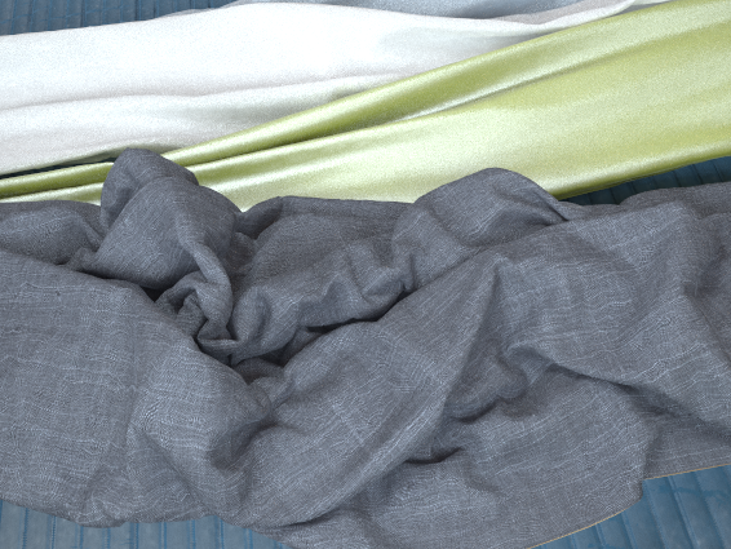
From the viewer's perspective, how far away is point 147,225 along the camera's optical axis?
1.11 meters

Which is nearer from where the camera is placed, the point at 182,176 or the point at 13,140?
the point at 182,176

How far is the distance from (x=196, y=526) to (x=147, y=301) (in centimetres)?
23

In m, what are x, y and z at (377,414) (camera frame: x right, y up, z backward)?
(0.01, -0.12, -1.03)

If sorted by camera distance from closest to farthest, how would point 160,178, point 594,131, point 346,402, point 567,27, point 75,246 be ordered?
1. point 346,402
2. point 160,178
3. point 75,246
4. point 594,131
5. point 567,27

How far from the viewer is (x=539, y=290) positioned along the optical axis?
1.09 m

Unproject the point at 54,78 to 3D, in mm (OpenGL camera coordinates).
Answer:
(-410, 258, -1477)

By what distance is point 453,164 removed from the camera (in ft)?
4.20

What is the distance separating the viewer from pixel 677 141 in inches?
49.5

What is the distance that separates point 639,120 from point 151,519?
69 centimetres

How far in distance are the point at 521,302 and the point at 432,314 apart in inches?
3.5

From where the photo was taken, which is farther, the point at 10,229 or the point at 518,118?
the point at 518,118

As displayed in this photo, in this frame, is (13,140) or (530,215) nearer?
(530,215)

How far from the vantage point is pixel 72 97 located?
4.79 ft

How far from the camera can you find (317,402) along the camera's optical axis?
1.04 metres

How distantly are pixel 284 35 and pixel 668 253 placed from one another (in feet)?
2.00

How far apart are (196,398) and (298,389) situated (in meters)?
0.13

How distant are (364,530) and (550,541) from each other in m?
0.19

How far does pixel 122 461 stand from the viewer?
1.01 m

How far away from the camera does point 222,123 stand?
1415 millimetres

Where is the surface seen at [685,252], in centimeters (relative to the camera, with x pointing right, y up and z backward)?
(30, 2, -108)

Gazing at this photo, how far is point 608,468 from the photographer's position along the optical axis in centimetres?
103

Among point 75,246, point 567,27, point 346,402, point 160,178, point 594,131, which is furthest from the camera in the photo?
point 567,27
